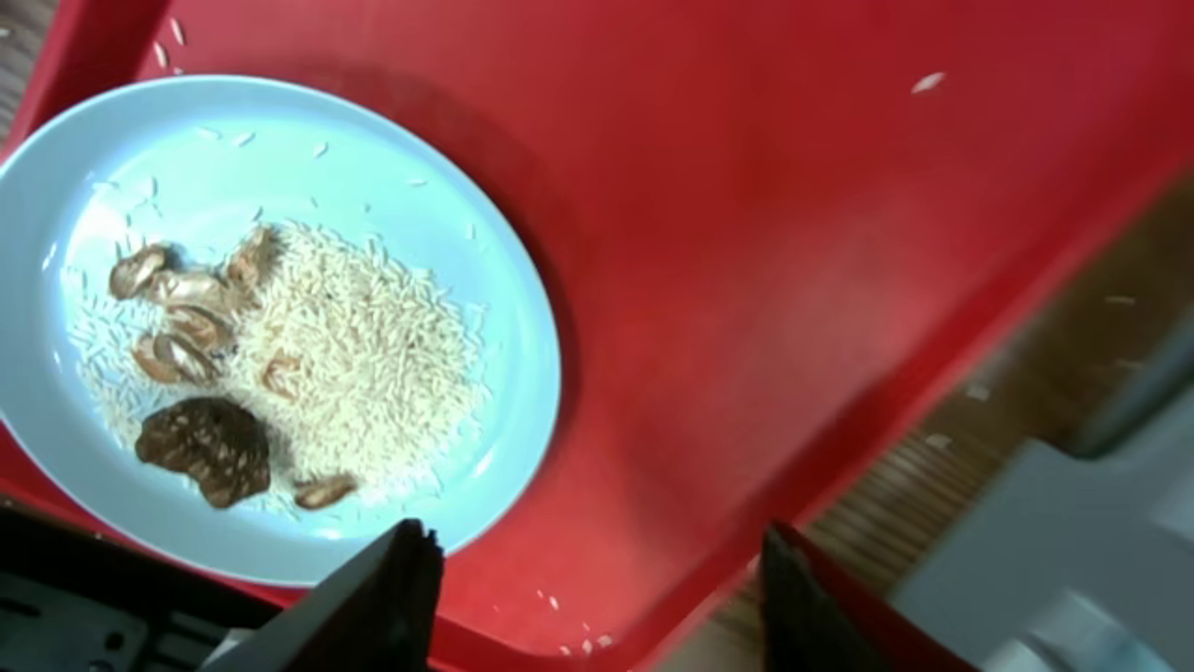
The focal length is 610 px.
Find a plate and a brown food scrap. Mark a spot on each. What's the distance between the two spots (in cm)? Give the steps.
Plate: pixel (183, 157), depth ≈ 18.3 cm
Brown food scrap: pixel (200, 439), depth ≈ 19.7 cm
Offset in the image plane ≈ 8.8 cm
Depth offset = 19.7 − 18.3 = 1.4 cm
Distance = √(offset in the image plane² + depth offset²) = √(8.8² + 1.4²) = 8.9 cm
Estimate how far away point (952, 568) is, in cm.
28.0
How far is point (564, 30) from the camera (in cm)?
18.5
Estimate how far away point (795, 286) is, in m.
0.225
